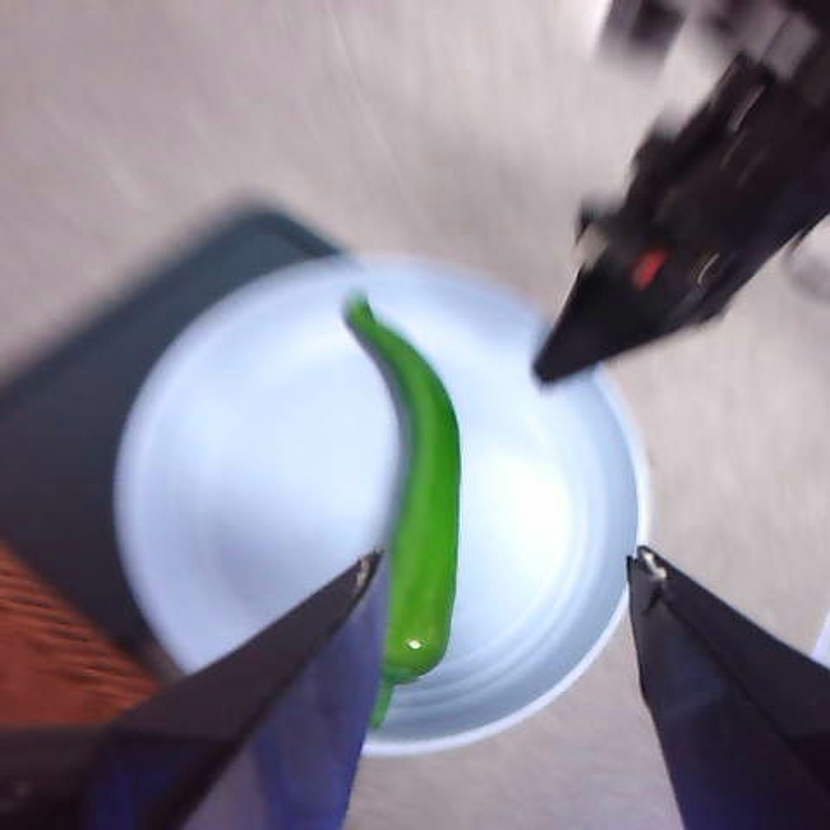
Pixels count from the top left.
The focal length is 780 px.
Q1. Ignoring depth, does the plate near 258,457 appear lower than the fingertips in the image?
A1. No.

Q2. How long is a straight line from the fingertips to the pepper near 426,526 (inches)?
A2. Roughly 8.3 in.

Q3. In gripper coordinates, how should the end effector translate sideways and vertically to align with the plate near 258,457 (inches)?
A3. To line the gripper up with the plate near 258,457 in its own frame, it should move 4.8 in to the left and 3.1 in down.

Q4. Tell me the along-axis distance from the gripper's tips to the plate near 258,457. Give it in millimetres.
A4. Looks like 233 mm.

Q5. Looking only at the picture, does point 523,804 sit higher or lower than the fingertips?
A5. Point 523,804 is lower in the picture.

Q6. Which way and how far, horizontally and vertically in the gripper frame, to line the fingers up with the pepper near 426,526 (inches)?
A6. Shift 1.4 in to the left and 3.6 in down.

